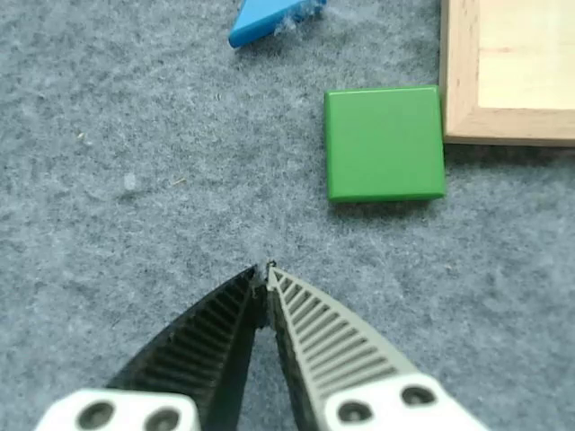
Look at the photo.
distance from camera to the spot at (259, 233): 5.3 inches
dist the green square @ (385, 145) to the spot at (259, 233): 1.9 inches
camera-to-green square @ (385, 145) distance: 4.9 inches
